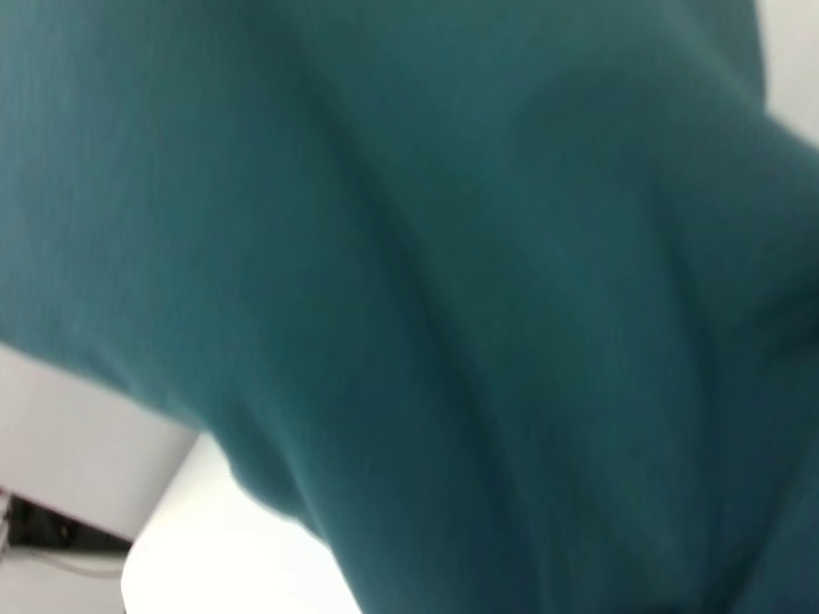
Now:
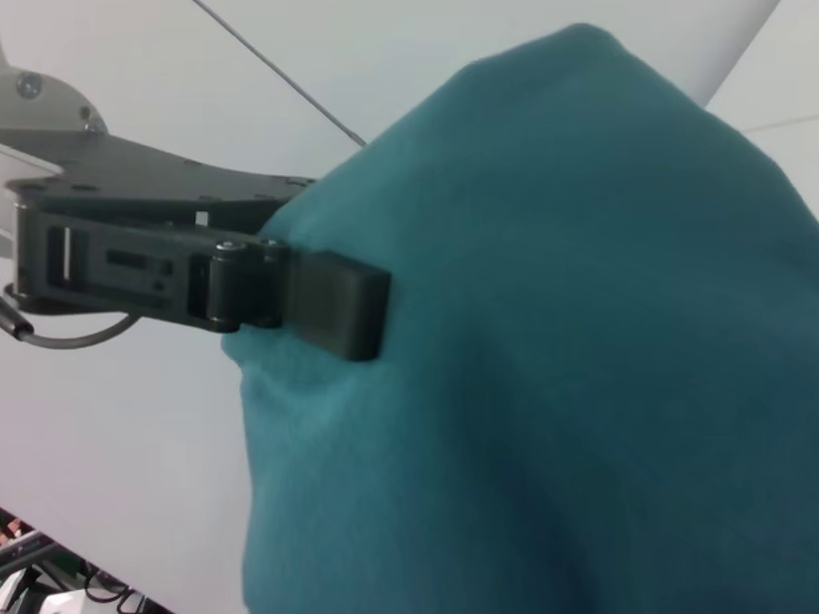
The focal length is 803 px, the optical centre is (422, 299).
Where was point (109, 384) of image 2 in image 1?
out of view
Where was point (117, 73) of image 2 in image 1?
out of view
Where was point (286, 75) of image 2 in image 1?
out of view
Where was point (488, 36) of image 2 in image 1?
out of view
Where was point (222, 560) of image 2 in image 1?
[59, 429]
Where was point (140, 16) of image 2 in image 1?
out of view
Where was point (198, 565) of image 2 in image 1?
[33, 437]
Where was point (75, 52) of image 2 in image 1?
out of view
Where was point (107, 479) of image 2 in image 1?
out of view
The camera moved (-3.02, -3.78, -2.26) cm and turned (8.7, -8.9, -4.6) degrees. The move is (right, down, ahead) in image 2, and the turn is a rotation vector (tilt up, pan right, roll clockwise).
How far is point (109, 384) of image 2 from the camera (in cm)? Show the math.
In image 1: out of view, so can't triangulate
Depth ≈ 66.1 cm
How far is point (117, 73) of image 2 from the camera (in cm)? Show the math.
In image 1: out of view, so can't triangulate
Depth ≈ 63.6 cm
